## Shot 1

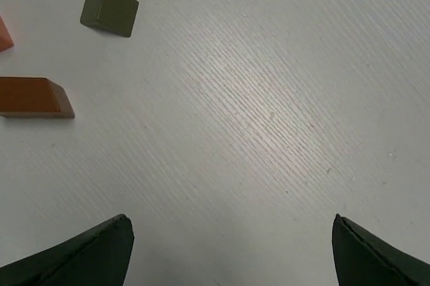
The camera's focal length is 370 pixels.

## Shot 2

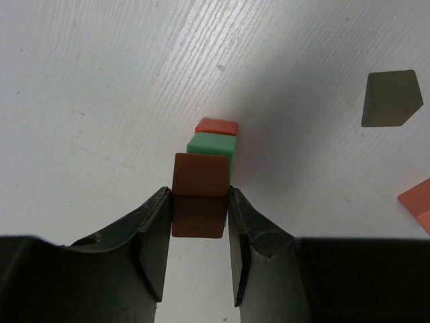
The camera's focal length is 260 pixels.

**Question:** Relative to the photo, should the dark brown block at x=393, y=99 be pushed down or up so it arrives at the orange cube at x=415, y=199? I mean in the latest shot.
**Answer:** down

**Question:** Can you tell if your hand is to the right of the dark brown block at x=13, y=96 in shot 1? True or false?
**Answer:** true

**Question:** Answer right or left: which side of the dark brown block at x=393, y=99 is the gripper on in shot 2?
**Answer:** left

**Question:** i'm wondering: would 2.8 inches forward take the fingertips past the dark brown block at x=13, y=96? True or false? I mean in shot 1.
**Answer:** false

